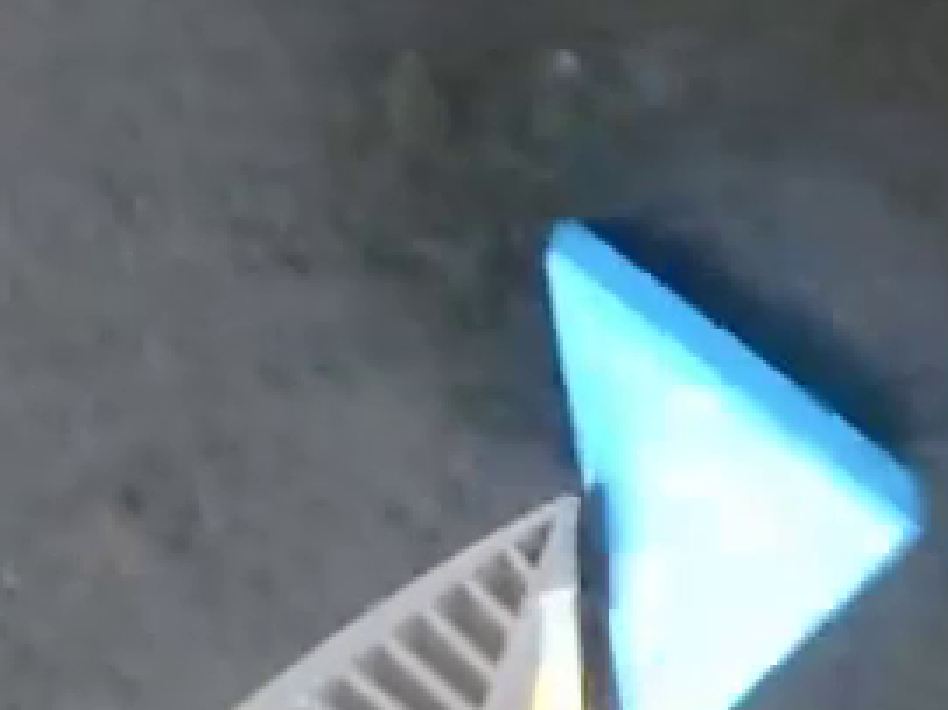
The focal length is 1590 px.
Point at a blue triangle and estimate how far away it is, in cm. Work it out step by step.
Pixel: (722, 498)
Edges: (602, 502), (888, 453)
Span in pixels = √((888 − 602)² + (502 − 453)²) = 290 px
Actual span ≈ 2.2 cm
Depth = focal length × actual span / span in pixels = 1590 × 2.2 / 290 = 12.1 cm
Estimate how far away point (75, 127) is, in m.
0.114
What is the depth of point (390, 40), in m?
0.111
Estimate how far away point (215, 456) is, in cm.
12.5
